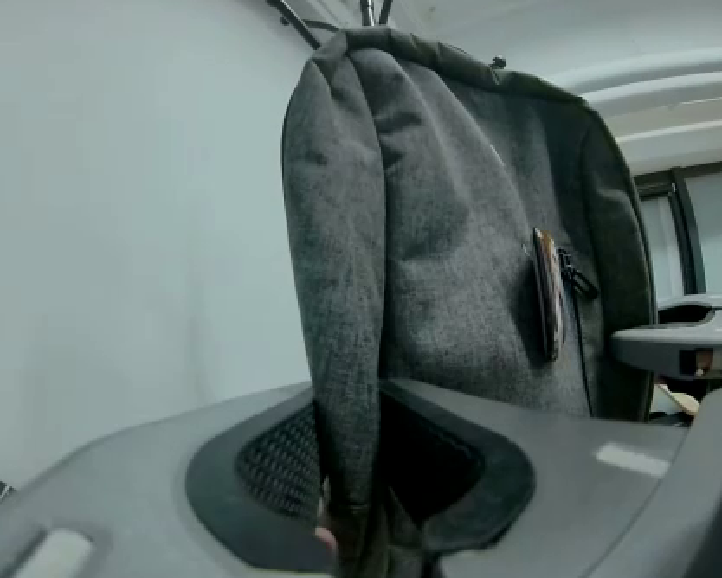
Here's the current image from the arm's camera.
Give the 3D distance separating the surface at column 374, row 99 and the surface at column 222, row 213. about 857 millimetres
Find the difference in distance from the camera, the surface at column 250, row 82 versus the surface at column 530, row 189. about 728 millimetres
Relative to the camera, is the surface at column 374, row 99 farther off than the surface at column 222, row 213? no
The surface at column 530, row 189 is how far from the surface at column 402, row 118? about 110 millimetres
